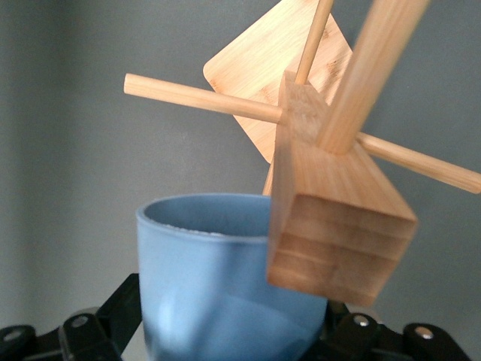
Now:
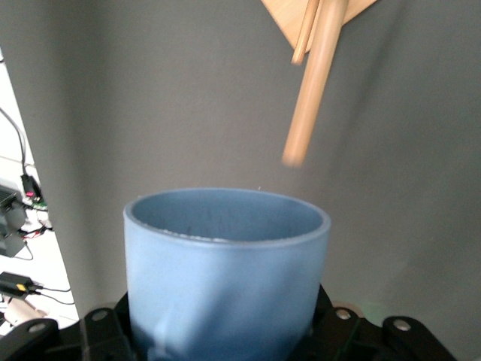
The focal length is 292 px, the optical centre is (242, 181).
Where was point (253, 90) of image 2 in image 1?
hidden
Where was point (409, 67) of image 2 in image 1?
hidden
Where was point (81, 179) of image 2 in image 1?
[30, 272]
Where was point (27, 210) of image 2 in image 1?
out of view
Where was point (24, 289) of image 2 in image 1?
out of view
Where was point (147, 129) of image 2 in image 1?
[110, 226]
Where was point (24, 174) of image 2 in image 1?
out of view
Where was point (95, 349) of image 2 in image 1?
on the gripper
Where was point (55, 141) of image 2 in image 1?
[5, 232]
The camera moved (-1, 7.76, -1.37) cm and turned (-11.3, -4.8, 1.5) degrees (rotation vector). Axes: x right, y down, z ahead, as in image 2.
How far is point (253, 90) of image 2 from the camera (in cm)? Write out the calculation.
Match in image 1: hidden, so can't triangulate
Estimated depth ≈ 46.0 cm
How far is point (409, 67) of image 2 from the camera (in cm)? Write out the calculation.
Match in image 1: hidden, so can't triangulate
Estimated depth ≈ 39.9 cm
